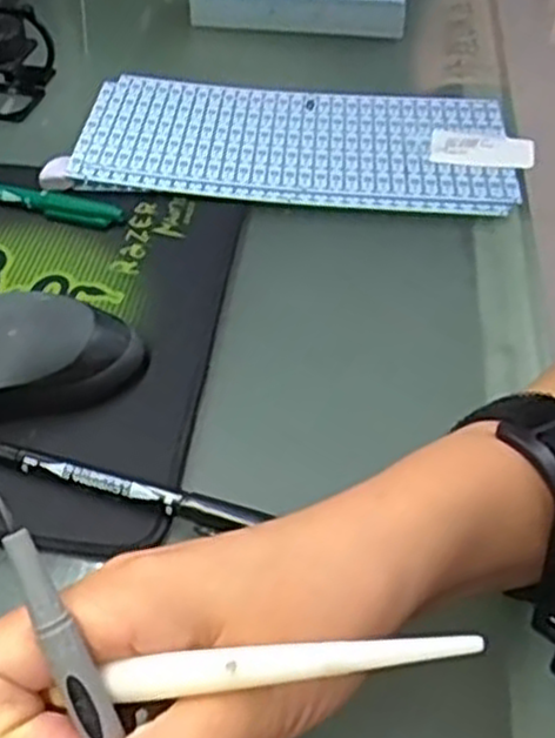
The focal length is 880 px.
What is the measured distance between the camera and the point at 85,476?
333mm

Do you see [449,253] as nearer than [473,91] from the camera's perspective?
Yes

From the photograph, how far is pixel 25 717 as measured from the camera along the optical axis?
0.207m

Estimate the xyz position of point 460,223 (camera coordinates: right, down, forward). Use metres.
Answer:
(0.095, -0.077, 0.476)

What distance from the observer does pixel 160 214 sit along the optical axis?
0.471 m

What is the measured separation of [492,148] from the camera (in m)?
0.516

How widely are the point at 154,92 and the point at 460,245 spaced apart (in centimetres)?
22.1

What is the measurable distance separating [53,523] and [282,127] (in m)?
0.304

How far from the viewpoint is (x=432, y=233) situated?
1.553 ft

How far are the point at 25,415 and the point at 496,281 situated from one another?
0.237 metres

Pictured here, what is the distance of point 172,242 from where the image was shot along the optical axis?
458 millimetres

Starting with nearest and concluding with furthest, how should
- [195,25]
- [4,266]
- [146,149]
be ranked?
[4,266]
[146,149]
[195,25]

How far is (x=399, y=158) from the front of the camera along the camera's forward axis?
0.511 metres

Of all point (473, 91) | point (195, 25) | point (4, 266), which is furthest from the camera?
point (195, 25)

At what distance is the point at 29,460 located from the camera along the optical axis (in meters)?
0.337

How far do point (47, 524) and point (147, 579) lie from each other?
11.9 cm

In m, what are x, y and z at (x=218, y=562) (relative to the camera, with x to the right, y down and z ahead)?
(-0.016, 0.050, 0.227)

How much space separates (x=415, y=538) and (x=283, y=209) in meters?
0.270

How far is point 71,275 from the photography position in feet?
1.424

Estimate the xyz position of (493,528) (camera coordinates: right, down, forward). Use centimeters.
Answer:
(6.2, 4.6, 26.3)

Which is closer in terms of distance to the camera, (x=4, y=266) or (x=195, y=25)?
(x=4, y=266)

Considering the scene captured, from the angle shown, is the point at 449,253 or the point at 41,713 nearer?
the point at 41,713
